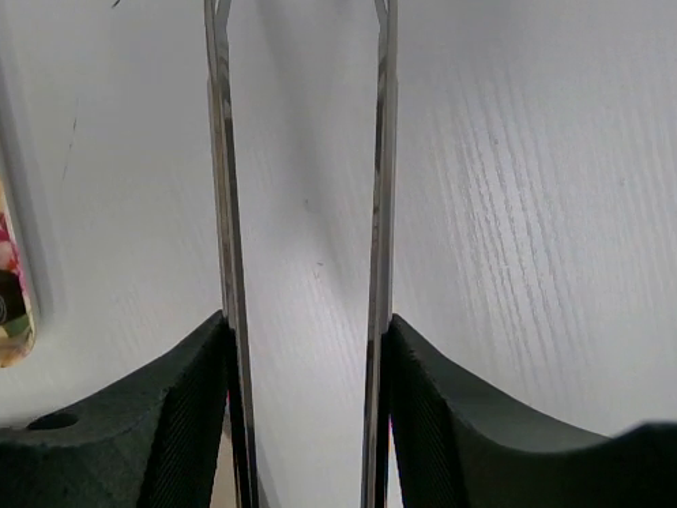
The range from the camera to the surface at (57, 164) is 23.8 centimeters.
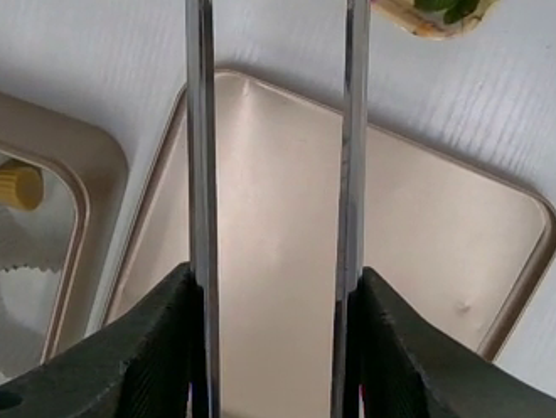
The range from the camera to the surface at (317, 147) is 30.1 centimeters.
